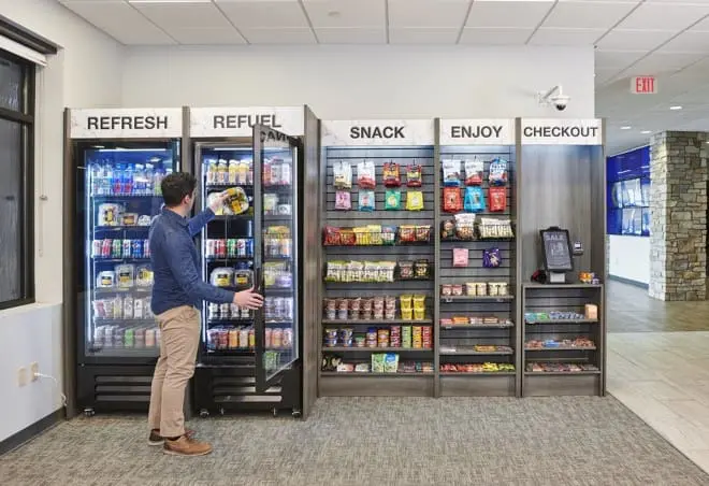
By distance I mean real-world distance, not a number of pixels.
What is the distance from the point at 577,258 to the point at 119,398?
4.27 meters

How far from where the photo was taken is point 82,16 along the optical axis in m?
5.11

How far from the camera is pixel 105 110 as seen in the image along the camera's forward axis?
488cm

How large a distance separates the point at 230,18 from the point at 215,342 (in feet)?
8.96

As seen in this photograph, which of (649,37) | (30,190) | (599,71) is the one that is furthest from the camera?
(599,71)

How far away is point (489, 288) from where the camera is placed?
5.47 metres

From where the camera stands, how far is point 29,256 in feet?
15.6

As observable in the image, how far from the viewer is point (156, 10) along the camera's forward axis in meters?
5.00

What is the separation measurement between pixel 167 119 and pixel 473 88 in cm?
290

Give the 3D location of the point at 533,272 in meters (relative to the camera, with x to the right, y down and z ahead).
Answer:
(1.72, 0.28, 5.85)

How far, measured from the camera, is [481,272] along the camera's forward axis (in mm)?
5754

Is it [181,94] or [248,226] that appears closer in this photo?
[248,226]

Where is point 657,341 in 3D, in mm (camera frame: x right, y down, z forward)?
(3941, 1276, 7918)

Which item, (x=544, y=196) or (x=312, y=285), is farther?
(x=544, y=196)

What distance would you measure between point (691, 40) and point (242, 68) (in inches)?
171

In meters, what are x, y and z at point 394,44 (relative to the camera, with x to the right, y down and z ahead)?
(0.39, -1.92, 5.91)

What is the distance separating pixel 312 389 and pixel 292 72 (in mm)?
3030

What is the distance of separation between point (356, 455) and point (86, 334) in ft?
7.92

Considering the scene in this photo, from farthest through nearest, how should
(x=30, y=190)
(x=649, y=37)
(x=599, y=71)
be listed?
(x=599, y=71) → (x=649, y=37) → (x=30, y=190)

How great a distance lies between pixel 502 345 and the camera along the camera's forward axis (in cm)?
569

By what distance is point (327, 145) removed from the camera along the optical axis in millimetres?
5379

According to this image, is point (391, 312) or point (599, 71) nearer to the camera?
point (391, 312)

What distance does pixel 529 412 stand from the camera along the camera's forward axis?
489 cm
